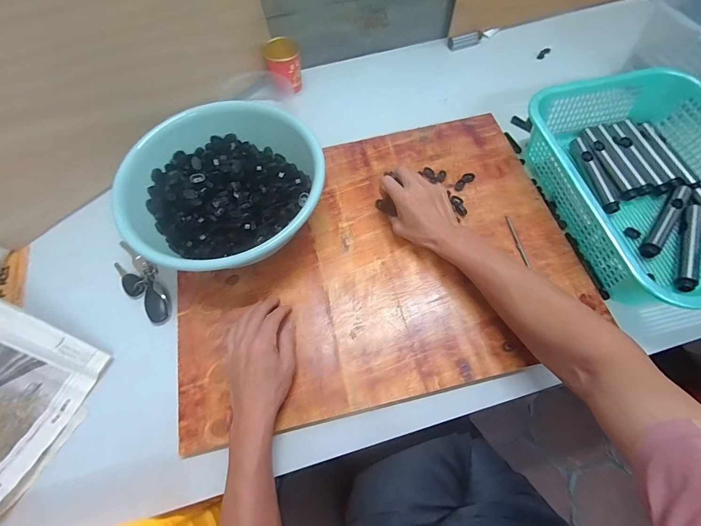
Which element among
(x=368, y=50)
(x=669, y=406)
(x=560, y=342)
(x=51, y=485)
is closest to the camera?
(x=669, y=406)

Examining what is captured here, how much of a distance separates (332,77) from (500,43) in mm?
377

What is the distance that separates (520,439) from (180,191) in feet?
3.760

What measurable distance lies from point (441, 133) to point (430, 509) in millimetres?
612

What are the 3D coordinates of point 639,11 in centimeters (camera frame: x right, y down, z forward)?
(53.0, -46.1, 61.8)

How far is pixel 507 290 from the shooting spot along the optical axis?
415mm

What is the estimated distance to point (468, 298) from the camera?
0.497 m

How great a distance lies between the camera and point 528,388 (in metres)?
0.467

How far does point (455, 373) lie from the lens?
1.485 feet

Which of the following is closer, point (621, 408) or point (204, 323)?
point (621, 408)

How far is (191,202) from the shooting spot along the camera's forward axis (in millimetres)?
547

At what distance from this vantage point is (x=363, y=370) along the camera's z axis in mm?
459

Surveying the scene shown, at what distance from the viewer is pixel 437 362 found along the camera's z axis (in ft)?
1.514

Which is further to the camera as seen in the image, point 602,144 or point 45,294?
point 602,144

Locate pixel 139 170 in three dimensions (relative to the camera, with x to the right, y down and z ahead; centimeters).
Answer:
(-32.4, -14.2, 51.7)

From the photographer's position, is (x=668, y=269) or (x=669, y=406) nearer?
(x=669, y=406)

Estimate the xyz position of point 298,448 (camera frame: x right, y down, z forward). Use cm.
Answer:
(-6.8, 24.5, 44.7)

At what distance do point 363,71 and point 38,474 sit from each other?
0.901 metres

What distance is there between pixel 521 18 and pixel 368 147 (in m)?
0.750

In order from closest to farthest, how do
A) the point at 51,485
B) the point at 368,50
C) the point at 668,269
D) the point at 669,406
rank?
the point at 669,406 < the point at 51,485 < the point at 668,269 < the point at 368,50

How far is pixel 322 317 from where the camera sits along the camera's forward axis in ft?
1.606

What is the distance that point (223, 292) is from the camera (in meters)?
0.515

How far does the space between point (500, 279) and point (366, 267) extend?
0.633 feet
